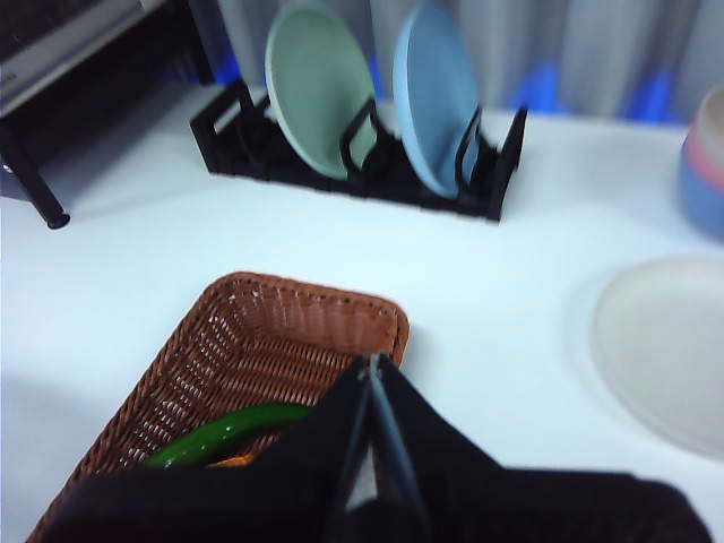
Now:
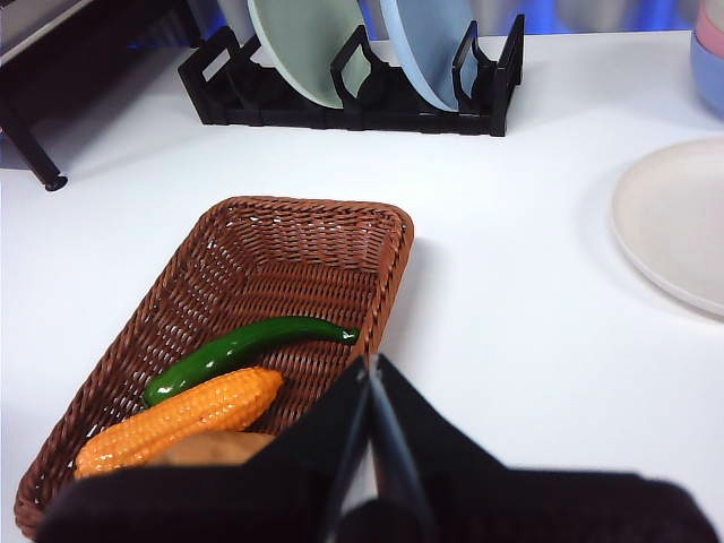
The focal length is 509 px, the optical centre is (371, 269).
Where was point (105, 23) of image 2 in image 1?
[121, 64]
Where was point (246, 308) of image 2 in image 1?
[240, 384]
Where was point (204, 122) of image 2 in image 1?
[210, 171]
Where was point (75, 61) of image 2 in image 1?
[88, 103]
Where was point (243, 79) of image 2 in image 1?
[252, 133]
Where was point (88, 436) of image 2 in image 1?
hidden
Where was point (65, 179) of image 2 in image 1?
[67, 217]
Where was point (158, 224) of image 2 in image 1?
[159, 278]
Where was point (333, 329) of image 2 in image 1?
hidden
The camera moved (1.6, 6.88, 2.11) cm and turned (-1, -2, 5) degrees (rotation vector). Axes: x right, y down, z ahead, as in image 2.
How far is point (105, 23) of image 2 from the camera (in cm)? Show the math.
In image 1: (121, 64)
Lens distortion: small
Corrected for the turn = (121, 64) rotated by (1, 2, -5) degrees = (124, 79)
Parallax in y = 79 − 23 = 56 px
Pixels from centre = 79 − 269 = -190 px
Depth = (focal length × move down − pixels from centre × move ahead) / parallax = (509 × 6.88 − (-190) × 2.11) / 56 = (3501.92 − (-400.9)) / 56 = 3902.82 / 56 = 69.7 cm
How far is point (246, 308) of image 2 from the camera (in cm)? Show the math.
In image 1: (240, 384)
Lens distortion: small
Corrected for the turn = (240, 384) rotated by (1, 2, -5) degrees = (269, 384)
Parallax in y = 384 − 308 = 76 px
Pixels from centre = 384 − 269 = 115 px
Depth = (focal length × move down − pixels from centre × move ahead) / parallax = (509 × 6.88 − 115 × 2.11) / 76 = (3501.92 − 242.65) / 76 = 3259.27 / 76 = 42.9 cm
